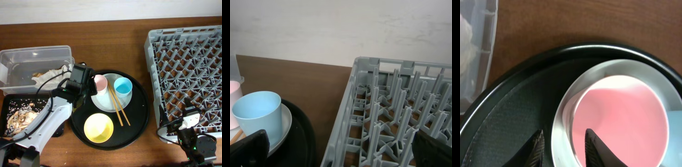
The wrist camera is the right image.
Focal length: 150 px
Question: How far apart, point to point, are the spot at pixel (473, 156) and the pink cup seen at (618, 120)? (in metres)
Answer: 0.162 m

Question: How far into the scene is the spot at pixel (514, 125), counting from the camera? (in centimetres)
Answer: 17.2 cm

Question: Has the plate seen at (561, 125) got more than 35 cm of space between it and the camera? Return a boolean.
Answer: false

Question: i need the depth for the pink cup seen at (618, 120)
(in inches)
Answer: 6.4 in

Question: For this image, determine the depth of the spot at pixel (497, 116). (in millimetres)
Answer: 168 mm

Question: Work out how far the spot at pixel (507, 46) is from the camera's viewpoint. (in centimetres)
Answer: 18.1 cm

